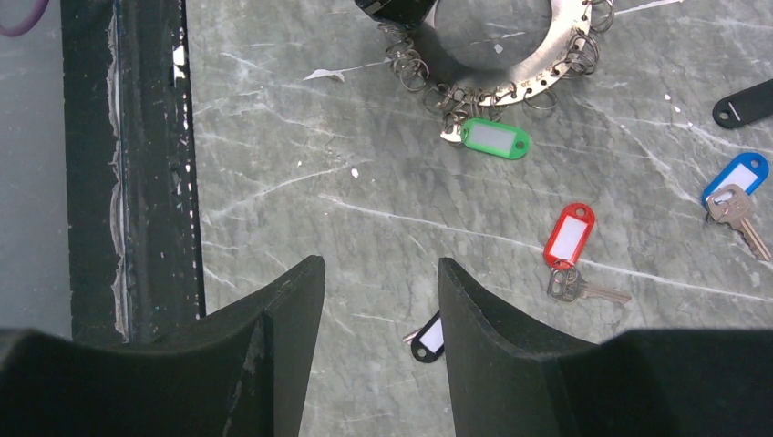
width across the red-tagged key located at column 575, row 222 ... 2.3 cm
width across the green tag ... 2.2 cm
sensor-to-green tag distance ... 28.3 cm
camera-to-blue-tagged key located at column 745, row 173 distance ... 25.8 cm
